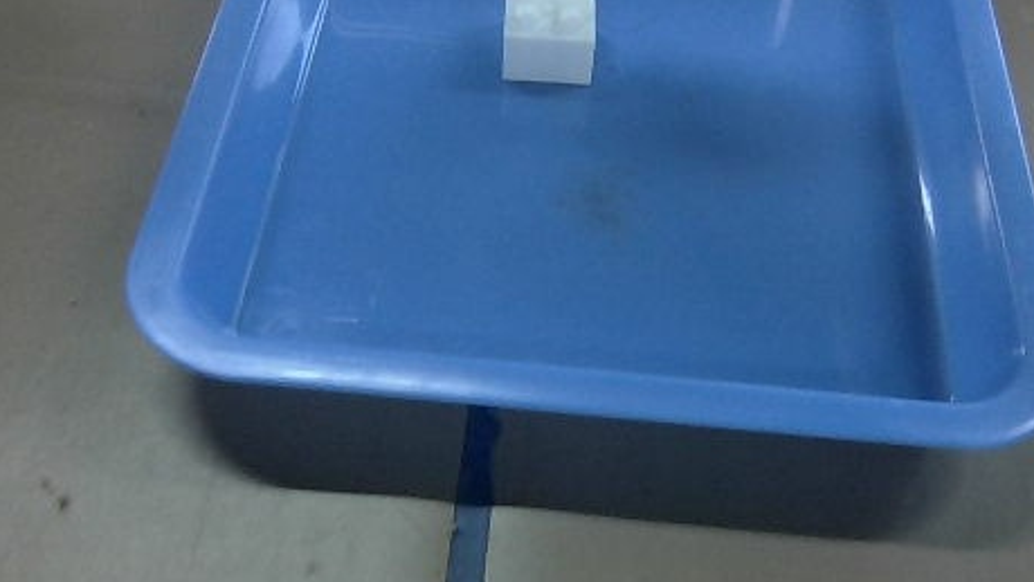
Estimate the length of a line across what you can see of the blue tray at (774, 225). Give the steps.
Physical span ≈ 26.3 cm
Edge pixels: (165, 167), (1026, 167)
Span in pixels = 1026 − 165 = 861 px
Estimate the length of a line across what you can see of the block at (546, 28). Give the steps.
Physical span ≈ 3.2 cm
Edge pixels: (503, 26), (593, 31)
Span in pixels = √((593 − 503)² + (31 − 26)²) = 90 px
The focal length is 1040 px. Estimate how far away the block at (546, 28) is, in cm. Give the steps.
Depth = focal length × physical span / span in pixels = 1040 × 3.2 / 90 = 37.0 cm
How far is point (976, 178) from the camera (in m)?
0.331
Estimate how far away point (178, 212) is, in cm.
29.8
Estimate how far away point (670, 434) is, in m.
0.308
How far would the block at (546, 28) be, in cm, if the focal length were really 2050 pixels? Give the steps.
Depth = focal length × physical span / span in pixels = 2050 × 3.2 / 90 = 72.9 cm
